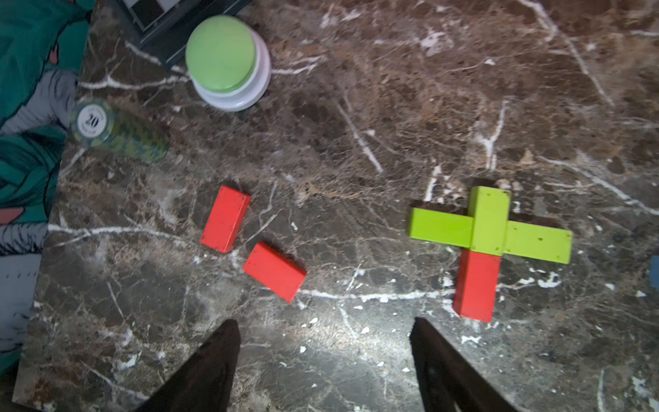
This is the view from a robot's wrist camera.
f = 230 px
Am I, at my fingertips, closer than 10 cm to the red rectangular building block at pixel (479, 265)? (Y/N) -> N
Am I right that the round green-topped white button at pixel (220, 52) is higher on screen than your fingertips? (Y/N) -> Y
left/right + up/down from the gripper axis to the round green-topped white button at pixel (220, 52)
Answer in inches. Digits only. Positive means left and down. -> [4, -4]
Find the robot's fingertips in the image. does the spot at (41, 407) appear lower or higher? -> lower
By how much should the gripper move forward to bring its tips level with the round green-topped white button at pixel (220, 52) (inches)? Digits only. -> 8
